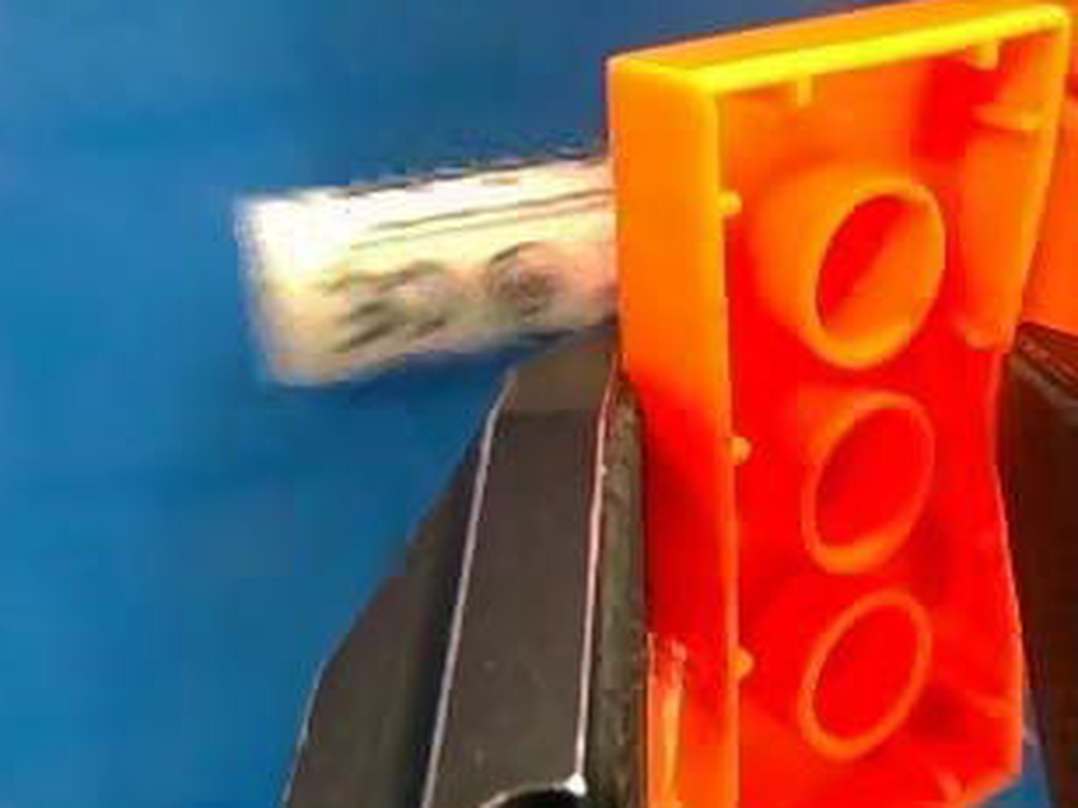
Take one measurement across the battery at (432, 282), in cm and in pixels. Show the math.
Actual size ≈ 1.6 cm
Opposite edges: (420, 181), (442, 358)
Size in the image = √((442 - 420)² + (358 - 181)²) = 178 px
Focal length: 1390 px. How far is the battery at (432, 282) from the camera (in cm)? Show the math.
Distance = focal length × actual size / size in the image = 1390 × 1.6 / 178 = 12.5 cm
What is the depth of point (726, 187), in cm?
8.3
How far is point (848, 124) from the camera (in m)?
0.088
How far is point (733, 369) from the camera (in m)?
0.087
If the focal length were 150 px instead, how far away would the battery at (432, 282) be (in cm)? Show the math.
Distance = focal length × actual size / size in the image = 150 × 1.6 / 178 = 1.3 cm
